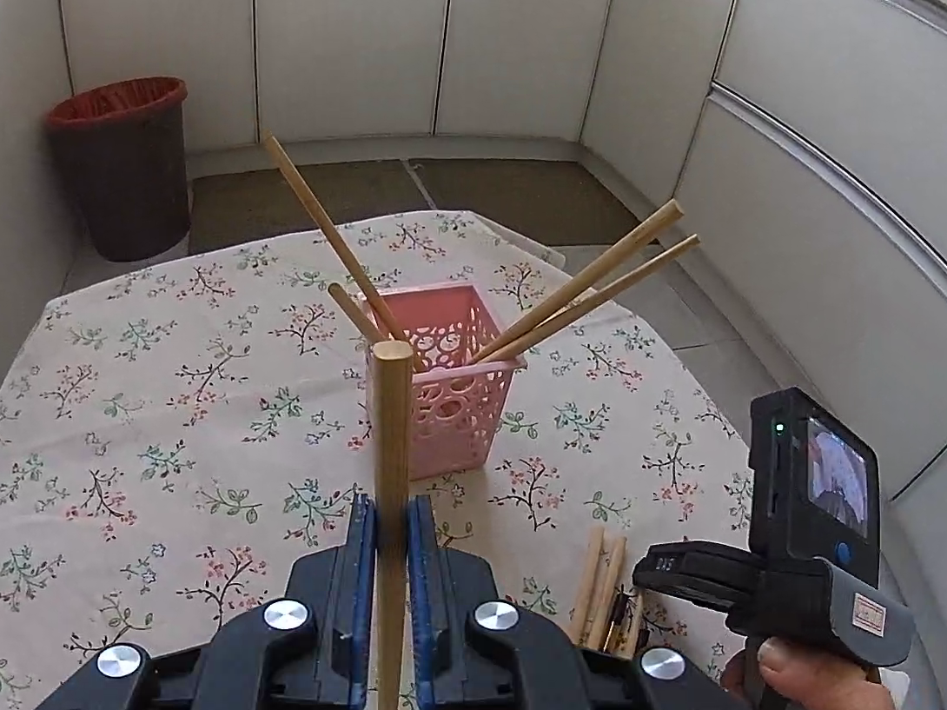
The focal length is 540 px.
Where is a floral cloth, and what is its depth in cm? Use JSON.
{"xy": [175, 437], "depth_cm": 35.4}
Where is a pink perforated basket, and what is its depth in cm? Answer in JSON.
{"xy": [455, 414], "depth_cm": 30.4}
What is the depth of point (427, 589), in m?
0.09
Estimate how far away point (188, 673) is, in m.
0.07
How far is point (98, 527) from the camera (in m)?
0.30
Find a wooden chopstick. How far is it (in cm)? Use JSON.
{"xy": [527, 320], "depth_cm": 26.4}
